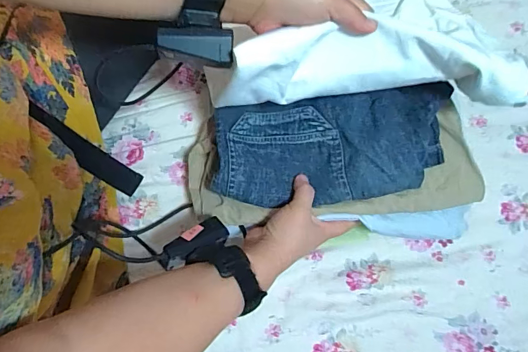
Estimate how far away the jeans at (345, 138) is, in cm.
44.8
